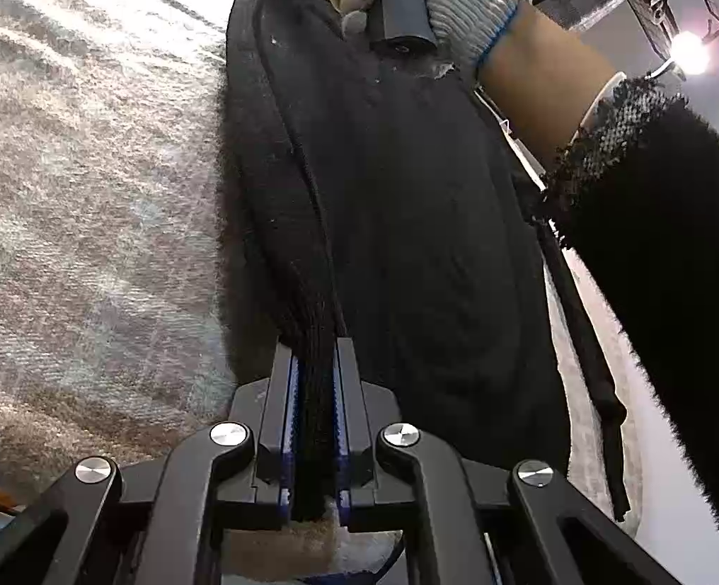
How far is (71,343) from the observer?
0.419 ft

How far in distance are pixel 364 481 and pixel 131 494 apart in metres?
0.042

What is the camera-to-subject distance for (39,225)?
0.435ft

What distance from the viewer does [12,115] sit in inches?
5.32

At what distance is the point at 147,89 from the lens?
0.623 feet

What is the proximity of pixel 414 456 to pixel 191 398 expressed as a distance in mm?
104

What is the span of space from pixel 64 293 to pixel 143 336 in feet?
0.110

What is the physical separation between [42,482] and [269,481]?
0.092m

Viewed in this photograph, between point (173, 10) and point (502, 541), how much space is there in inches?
12.32

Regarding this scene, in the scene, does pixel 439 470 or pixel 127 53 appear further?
pixel 127 53

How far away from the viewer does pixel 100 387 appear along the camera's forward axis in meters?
0.130

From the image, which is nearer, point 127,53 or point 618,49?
point 127,53

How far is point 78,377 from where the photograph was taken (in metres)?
0.125

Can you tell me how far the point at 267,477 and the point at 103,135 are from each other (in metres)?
0.168

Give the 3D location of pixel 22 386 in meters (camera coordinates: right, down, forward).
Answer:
(-0.107, 0.034, 0.110)

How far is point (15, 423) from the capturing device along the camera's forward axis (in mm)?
103

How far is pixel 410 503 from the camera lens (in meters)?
0.072

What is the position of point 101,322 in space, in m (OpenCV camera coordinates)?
(-0.091, 0.013, 0.138)

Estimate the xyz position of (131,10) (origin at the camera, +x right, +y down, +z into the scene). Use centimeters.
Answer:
(-13.6, -17.0, 20.1)

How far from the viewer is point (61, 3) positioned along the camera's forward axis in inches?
6.49

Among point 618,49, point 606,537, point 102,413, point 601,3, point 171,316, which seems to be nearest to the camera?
point 606,537

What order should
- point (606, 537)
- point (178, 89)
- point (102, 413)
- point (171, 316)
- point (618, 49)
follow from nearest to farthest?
point (606, 537)
point (102, 413)
point (171, 316)
point (178, 89)
point (618, 49)

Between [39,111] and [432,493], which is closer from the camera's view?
[432,493]
